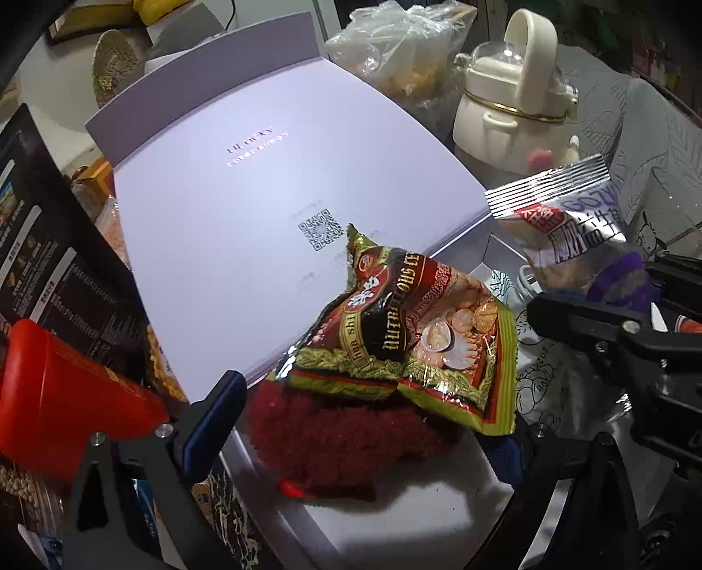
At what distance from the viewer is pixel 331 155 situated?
0.500 ft

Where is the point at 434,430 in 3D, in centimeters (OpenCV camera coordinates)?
(3.3, 5.2, 9.3)

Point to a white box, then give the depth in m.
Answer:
[395,518], 0.117 m

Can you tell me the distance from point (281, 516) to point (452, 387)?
111mm

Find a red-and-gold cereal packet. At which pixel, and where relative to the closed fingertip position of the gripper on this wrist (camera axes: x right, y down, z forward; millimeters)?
(421,333), offset (27, -21, -35)

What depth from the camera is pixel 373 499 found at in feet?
0.361

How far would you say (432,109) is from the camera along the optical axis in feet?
0.747

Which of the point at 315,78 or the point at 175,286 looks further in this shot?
the point at 315,78

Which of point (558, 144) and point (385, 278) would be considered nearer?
point (385, 278)

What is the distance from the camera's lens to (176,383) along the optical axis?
6.14 inches

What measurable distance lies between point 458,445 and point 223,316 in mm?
152

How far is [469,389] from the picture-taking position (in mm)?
83

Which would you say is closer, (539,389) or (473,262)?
(539,389)

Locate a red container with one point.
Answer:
(57,395)

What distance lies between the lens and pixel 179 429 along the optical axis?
0.222 ft

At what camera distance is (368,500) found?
11.0cm

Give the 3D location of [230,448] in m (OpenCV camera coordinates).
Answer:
(-0.062, 0.079, 0.114)

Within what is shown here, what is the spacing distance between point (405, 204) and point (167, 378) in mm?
203

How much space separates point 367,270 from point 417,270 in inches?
0.80

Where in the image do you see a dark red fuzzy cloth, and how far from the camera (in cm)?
(342, 439), 8.3 cm

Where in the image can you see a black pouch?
[57, 263]

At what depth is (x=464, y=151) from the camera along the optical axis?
167 mm
